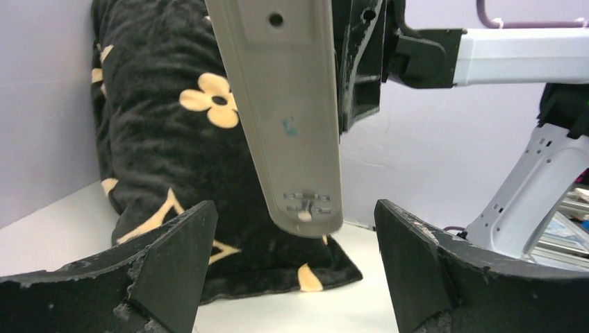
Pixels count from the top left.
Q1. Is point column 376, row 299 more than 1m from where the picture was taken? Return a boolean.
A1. False

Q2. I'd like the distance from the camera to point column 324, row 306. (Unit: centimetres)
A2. ~48.1cm.

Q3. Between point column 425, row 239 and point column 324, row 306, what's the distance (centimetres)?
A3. ~43.9cm.

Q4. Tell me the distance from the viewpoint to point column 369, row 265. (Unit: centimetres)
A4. ~59.9cm.

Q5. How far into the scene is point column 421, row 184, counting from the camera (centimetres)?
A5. ~75.7cm.

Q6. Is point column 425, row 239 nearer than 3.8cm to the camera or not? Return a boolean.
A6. False

